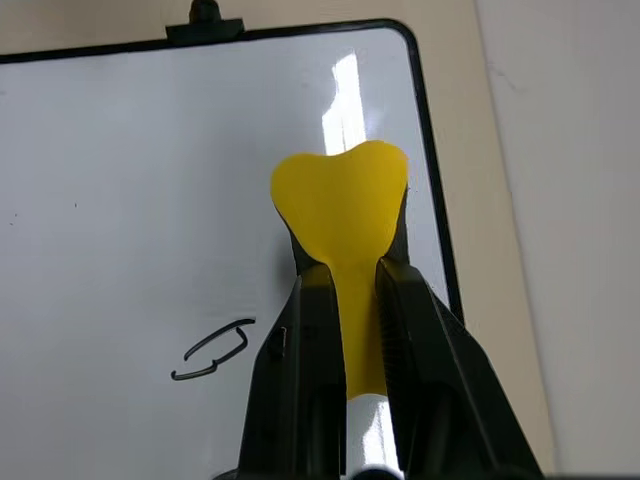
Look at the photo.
Q: Please report the distance between the lens and point (220, 206).
A: Maybe 15.9 centimetres.
Q: distance point (183, 215) and point (379, 256)
A: The distance is about 9.2 centimetres.
Q: Please compute the straight-line distance between point (220, 206) and point (254, 401).
A: The distance is about 10.9 centimetres.
